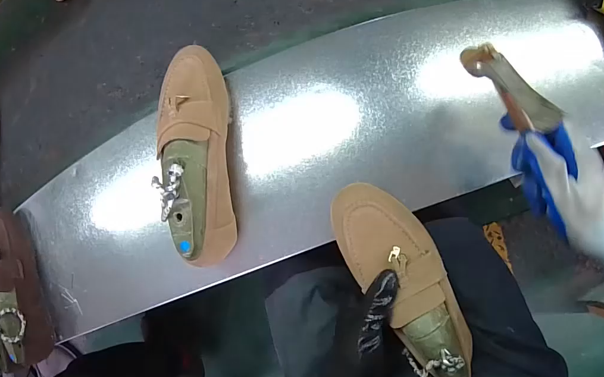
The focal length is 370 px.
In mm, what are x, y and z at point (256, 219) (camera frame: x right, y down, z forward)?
(-50, 33, 394)

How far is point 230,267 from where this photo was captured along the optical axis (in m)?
0.40

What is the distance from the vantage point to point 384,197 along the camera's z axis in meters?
0.35

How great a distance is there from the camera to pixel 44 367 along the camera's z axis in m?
1.13

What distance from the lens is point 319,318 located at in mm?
407

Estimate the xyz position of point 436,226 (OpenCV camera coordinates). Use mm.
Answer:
(155, 42, 404)

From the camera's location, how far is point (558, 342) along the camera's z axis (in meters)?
0.88

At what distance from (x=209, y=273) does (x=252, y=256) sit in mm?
58

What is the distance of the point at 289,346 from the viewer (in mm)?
417

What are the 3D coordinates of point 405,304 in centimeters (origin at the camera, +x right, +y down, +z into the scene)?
(9.5, 10.6, 31.6)

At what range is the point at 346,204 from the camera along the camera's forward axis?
0.35 meters

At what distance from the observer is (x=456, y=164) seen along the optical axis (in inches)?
14.34

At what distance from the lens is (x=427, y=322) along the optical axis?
1.009 ft
